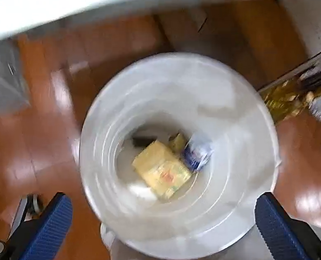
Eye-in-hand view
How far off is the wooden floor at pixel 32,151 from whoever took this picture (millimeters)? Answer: 751 millimeters
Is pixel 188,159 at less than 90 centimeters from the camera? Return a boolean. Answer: true
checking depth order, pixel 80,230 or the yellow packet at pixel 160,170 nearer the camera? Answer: the yellow packet at pixel 160,170
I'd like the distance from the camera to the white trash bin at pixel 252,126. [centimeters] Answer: 38.5 centimeters
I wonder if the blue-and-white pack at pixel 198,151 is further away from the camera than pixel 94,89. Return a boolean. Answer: false
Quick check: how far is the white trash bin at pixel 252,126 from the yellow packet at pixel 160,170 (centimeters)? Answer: 20.8 centimeters
